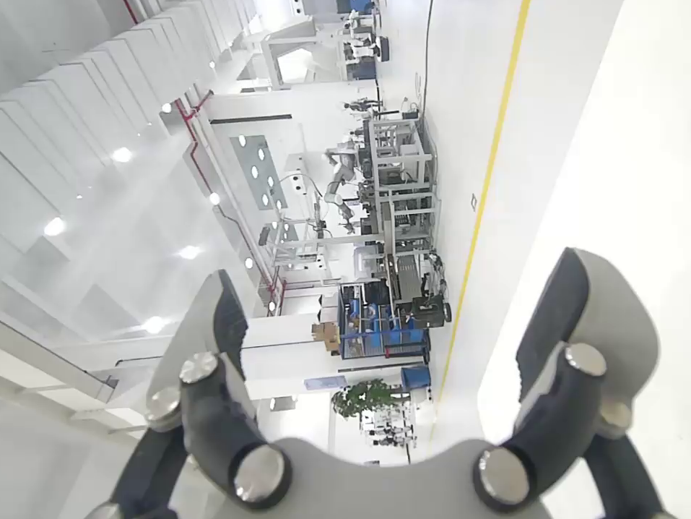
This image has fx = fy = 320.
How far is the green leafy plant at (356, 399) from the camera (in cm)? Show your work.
True size ≈ 117.4 cm
Edge pixels: (333, 407), (392, 388)
Apparent size = sqrt((392 - 333)^2 + (407 - 388)^2) = 62 px
Depth = focal length * true size / apparent size = 320 * 117.4 / 62 = 605.9 cm
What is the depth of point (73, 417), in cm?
429.9
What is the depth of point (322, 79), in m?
5.605
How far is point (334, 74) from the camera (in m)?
5.509
